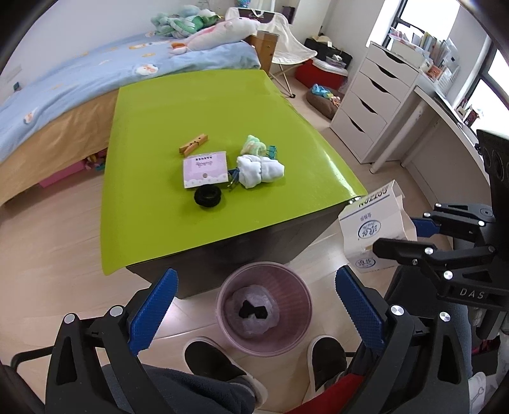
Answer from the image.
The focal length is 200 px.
From where the camera stands, is the green table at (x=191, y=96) or the wooden clothespin closer?
The wooden clothespin.
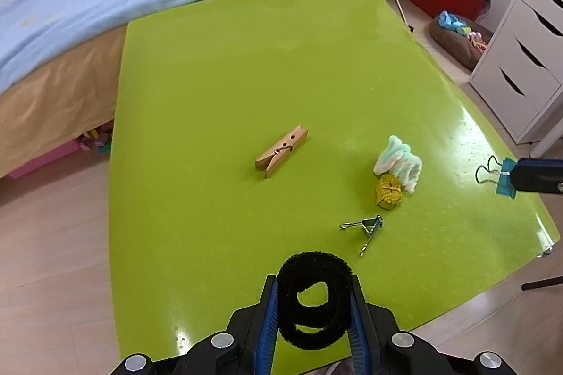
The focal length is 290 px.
From where the camera stands, is the wooden clothespin or the green table closer?
The wooden clothespin.
